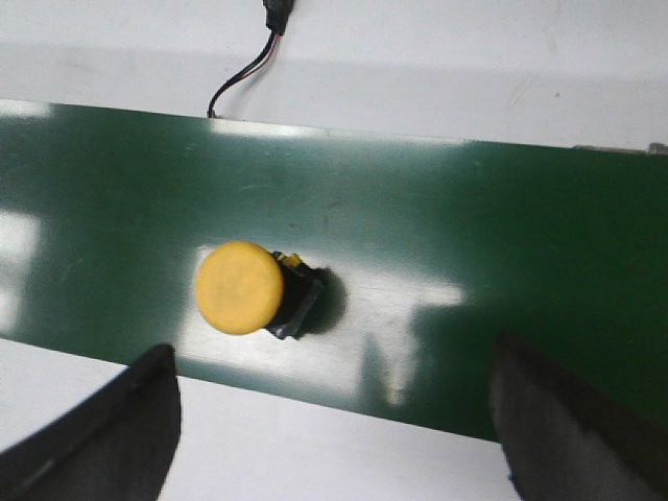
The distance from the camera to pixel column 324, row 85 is 14.5 in.
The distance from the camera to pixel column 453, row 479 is 12.1 in.
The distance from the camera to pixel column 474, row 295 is 10.0 in.
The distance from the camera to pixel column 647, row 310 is 9.3 in.
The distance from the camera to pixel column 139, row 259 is 11.8 in.
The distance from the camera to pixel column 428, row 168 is 10.6 in.
